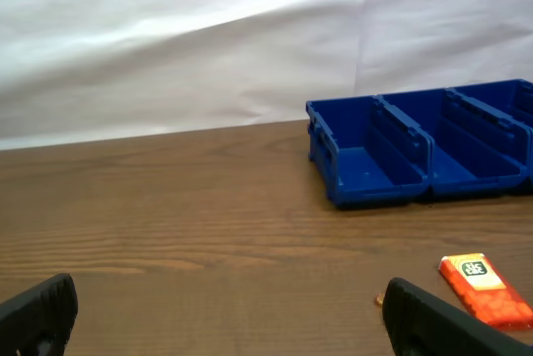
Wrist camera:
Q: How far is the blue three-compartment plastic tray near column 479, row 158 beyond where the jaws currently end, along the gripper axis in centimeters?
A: 30.1
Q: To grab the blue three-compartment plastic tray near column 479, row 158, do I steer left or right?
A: right
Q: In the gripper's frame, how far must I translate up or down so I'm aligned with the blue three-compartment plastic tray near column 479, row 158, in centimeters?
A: 7.5 down
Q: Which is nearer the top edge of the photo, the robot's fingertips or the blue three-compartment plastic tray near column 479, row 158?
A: the blue three-compartment plastic tray near column 479, row 158
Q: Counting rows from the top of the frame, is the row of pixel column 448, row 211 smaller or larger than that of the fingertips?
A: smaller
